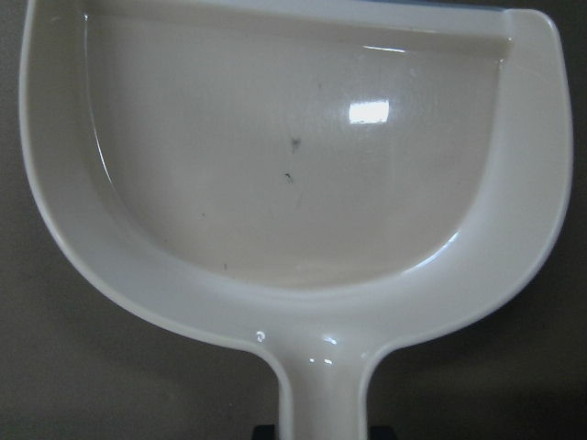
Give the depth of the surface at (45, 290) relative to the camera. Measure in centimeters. 20.6
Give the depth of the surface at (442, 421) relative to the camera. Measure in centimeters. 23.7
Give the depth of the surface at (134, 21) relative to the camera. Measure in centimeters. 20.5
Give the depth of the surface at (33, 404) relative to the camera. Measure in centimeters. 20.7
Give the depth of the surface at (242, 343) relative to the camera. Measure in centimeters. 16.1
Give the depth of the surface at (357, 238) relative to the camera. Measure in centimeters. 21.5
